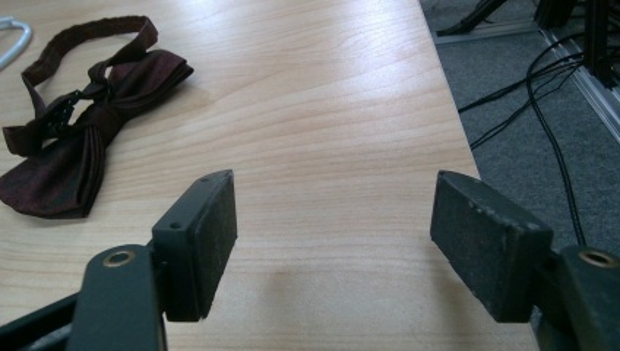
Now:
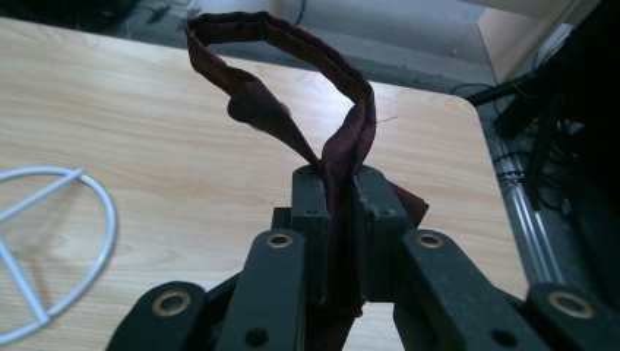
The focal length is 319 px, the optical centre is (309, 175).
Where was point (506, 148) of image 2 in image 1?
[556, 37]
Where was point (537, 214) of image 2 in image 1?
[613, 91]
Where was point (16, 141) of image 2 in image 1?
out of view
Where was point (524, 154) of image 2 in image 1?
[580, 36]
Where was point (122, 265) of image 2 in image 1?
[29, 56]
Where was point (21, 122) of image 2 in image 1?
out of view
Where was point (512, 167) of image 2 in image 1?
[568, 52]
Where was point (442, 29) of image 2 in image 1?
out of view
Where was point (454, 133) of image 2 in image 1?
out of view
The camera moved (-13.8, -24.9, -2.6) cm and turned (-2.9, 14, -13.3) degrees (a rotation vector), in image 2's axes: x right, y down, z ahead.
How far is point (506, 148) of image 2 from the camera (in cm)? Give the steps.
Same point in image 1: (556, 37)
Lens distortion: small
With the camera's turn undone = (556, 37) rotated by (2.9, -14, 13.3) degrees = (475, 84)
Parallax in y = 84 - 148 = -64 px
Pixels from centre = 84 - 175 = -91 px
Depth = (focal length * move down - pixels from centre * move ahead) / parallax = (319 * (-24.9) - (-91) * (-2.6)) / (-64) = (-7943.1 - 236.6) / (-64) = -8179.7 / (-64) = 127.8 cm
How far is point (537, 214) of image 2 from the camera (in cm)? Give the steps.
Same point in image 1: (613, 91)
Lens distortion: small
With the camera's turn undone = (613, 91) rotated by (2.9, -14, 13.3) degrees = (503, 142)
Parallax in y = 142 - 214 = -72 px
Pixels from centre = 142 - 175 = -33 px
Depth = (focal length * move down - pixels from centre * move ahead) / parallax = (319 * (-24.9) - (-33) * (-2.6)) / (-72) = (-7943.1 - 85.8) / (-72) = -8028.9 / (-72) = 111.5 cm
